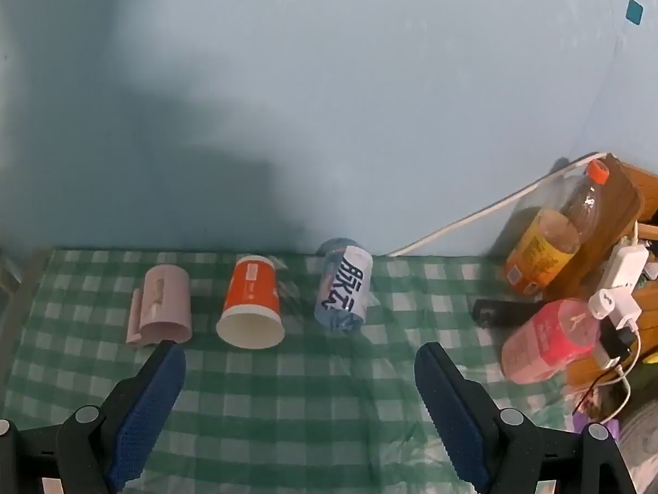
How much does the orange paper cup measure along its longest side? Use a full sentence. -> The physical length of the orange paper cup comes to roughly 126mm.
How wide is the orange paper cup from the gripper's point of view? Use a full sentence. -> Width-wise, the orange paper cup comes in at 70mm.
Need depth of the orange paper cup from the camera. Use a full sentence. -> In camera coordinates, the orange paper cup has a depth of 420mm.
